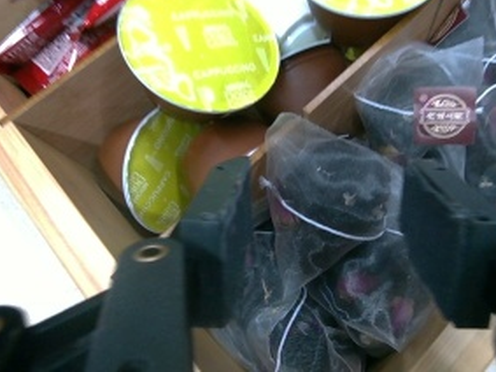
the small red tag at (446,116) broader than 1cm
yep
what depth is the small red tag at (446,116) at
I need it in centimeters. No need to be exact. Tell me briefly.
Maybe 13cm.
